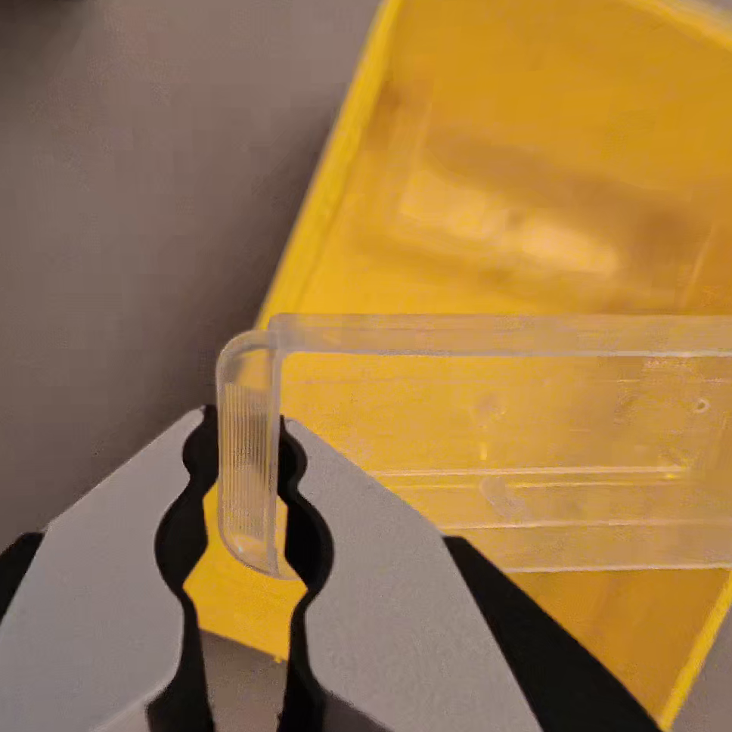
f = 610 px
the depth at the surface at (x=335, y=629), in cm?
Approx. 7 centimetres.
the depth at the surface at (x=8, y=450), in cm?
Approx. 30 centimetres.
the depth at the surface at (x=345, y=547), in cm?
Approx. 9 centimetres.
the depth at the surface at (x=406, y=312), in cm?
Approx. 34 centimetres.
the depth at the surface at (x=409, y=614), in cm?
Approx. 8 centimetres.
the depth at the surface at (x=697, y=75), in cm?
Approx. 28 centimetres.
